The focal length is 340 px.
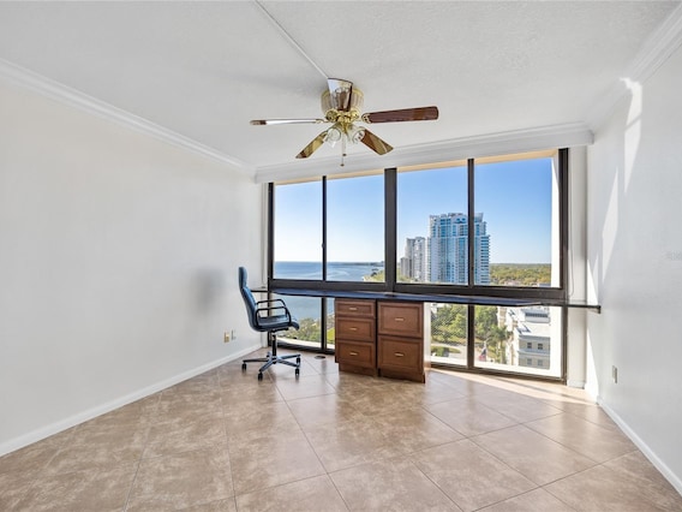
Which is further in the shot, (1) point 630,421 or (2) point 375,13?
(1) point 630,421

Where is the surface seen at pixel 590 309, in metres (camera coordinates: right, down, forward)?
(2.28, 0.49, 3.22)

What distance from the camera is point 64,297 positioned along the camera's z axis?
247cm

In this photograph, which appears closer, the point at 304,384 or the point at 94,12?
the point at 94,12

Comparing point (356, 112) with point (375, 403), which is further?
point (375, 403)

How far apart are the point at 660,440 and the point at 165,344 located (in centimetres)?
392

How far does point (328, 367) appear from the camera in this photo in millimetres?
4118

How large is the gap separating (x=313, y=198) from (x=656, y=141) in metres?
3.52

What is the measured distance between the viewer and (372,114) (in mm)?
2196

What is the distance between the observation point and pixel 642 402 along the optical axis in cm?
235

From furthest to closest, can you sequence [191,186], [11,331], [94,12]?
[191,186] → [11,331] → [94,12]

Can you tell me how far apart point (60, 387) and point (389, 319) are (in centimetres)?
296

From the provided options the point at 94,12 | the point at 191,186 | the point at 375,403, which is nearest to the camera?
the point at 94,12

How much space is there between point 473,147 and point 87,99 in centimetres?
362

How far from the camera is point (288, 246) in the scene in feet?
16.2

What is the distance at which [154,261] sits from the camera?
323 cm

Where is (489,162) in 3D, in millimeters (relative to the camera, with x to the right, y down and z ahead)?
(1659, -1048, 3880)

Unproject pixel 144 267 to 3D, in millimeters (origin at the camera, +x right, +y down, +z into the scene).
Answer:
(-1878, 109, 3127)

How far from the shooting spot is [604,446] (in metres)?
2.39

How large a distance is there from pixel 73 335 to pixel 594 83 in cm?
435

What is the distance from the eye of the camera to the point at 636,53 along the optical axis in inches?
84.8

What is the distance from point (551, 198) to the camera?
12.0 feet

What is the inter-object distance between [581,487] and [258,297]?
396 cm
